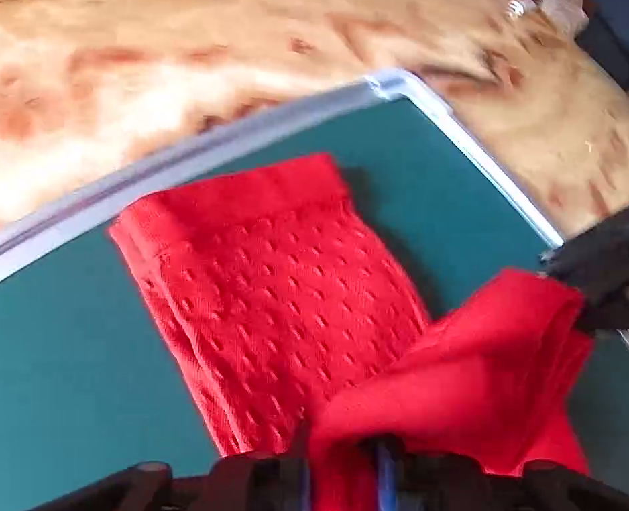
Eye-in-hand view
Checking: how far is the green board at column 7, row 383 from my camera right now (millimetres)? Answer: 133 millimetres
Which lies at a shorter distance from the camera: the point at column 1, row 296 or the point at column 354, row 230? Answer: the point at column 1, row 296
Estimate depth: the marbled worktop at column 74, row 35. Give it in millimetres. Answer: 250 millimetres
Please estimate how far the green board at column 7, row 383 lies from the point at column 1, row 296. Give it in millimetres. Answer: 31 millimetres
Checking: how far is the point at column 374, row 160 from my camera right now (millimetres)? Answer: 258 millimetres
Need the camera-distance difference: the point at column 604, row 164 minus the point at column 431, row 251. Give it in millimetres. Answer: 189 millimetres
The point at column 143, row 141 or the point at column 104, row 462: which one is farther away from the camera? Answer: the point at column 143, row 141
